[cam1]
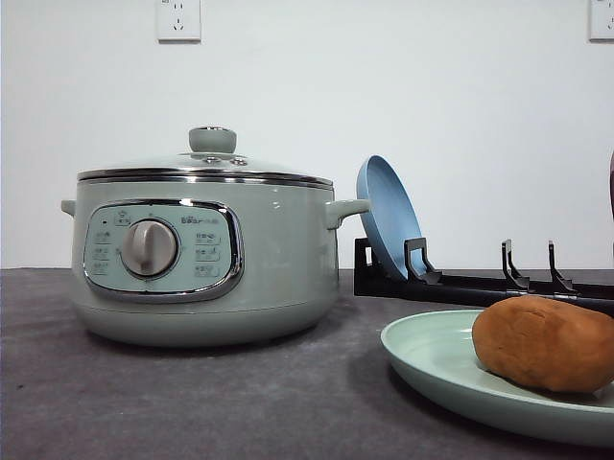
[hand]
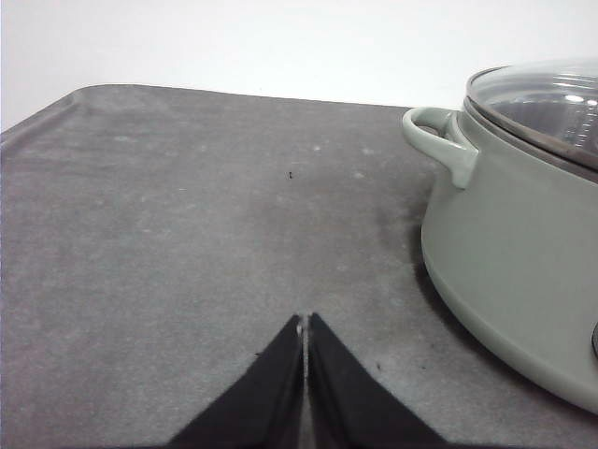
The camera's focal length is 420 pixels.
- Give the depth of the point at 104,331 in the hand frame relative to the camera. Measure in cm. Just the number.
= 27.0
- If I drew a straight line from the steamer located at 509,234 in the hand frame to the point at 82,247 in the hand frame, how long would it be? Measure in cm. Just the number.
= 30.8
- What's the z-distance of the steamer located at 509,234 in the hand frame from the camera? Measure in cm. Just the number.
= 22.3
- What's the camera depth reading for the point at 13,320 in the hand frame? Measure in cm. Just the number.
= 27.1
